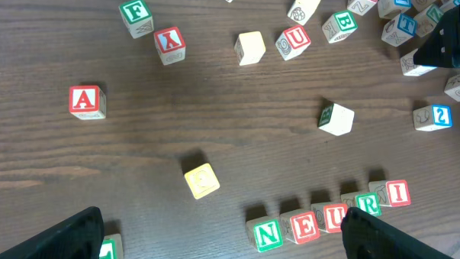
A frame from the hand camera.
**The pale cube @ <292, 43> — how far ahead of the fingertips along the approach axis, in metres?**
0.274

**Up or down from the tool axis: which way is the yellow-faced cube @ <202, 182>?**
down

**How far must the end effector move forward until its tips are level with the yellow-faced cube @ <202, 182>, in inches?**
5.8

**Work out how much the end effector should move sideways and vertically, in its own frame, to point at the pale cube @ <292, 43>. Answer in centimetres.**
right 9.5 and up 3.6

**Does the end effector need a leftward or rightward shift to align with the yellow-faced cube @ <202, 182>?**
left

